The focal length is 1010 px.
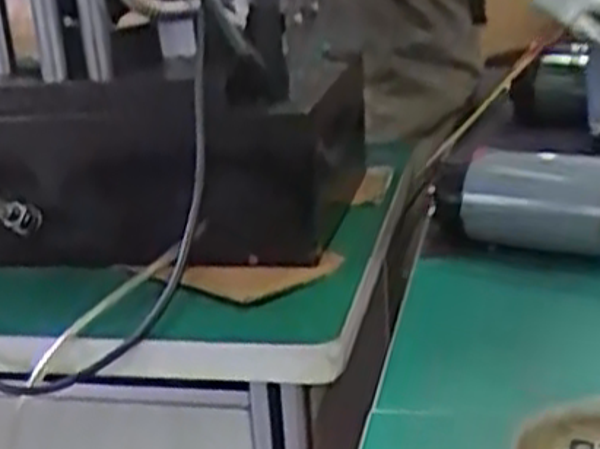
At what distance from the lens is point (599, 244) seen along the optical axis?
0.812 m

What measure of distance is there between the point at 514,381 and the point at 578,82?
15.05 inches

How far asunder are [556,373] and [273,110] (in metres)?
0.320

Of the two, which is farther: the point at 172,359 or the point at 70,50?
the point at 70,50

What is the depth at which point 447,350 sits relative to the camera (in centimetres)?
90.7

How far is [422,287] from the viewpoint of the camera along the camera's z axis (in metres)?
0.889

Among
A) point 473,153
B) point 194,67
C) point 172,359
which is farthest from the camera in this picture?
point 473,153

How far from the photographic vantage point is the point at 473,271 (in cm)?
85.8

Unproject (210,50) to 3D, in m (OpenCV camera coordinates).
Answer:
(-0.072, -0.140, 0.818)

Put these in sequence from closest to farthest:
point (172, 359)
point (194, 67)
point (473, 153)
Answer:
point (172, 359), point (194, 67), point (473, 153)

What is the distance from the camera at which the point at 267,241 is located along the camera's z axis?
85.1 centimetres

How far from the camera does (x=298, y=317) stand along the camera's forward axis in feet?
2.490

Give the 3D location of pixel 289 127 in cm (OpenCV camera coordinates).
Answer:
(-0.8, -7.1, 74.6)

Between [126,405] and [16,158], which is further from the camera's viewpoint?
[16,158]

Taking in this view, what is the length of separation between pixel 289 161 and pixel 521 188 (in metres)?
0.192

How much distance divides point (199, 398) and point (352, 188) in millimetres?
405

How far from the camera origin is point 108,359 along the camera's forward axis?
0.743 m

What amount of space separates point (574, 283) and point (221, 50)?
0.329 meters

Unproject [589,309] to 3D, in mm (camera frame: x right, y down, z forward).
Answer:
(220, 65, 778)

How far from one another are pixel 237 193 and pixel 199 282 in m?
0.089

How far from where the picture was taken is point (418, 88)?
1.262 m

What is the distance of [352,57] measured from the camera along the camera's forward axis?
3.835 ft
